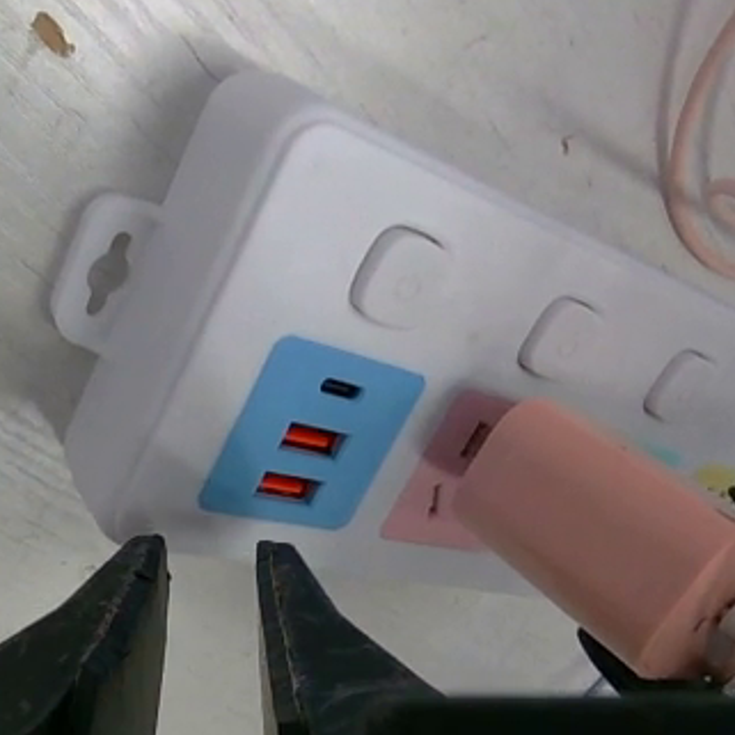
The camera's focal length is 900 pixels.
**Question:** What is the true length of the pink adapter, not its size in pixels?
**Answer:** 0.046 m

**Question:** Could you tell me the width of the pink adapter?
**Answer:** 0.027 m

